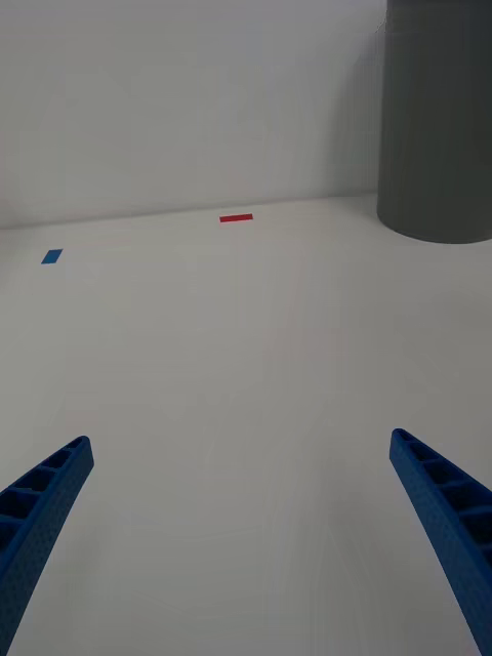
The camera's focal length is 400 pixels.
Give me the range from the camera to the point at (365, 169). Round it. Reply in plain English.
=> It's about 0.58 m away.
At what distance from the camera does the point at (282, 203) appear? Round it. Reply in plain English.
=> The depth is 0.58 m.
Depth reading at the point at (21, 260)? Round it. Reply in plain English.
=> About 0.49 m.
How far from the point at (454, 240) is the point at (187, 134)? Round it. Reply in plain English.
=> I get 0.35 m.
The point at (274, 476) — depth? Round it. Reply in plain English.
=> Depth: 0.25 m.
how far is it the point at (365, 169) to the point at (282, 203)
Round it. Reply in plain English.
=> Somewhere around 0.13 m.
